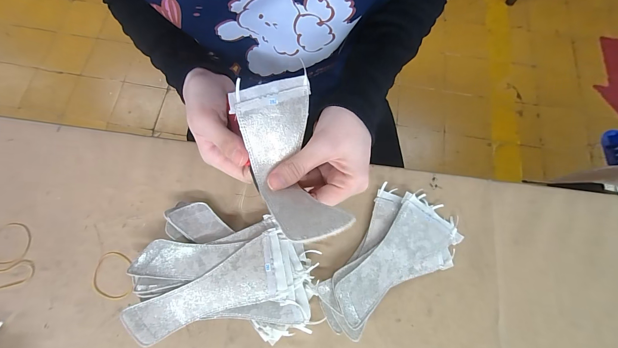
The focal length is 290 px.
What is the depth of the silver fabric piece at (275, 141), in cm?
22.1
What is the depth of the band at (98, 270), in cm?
32.2
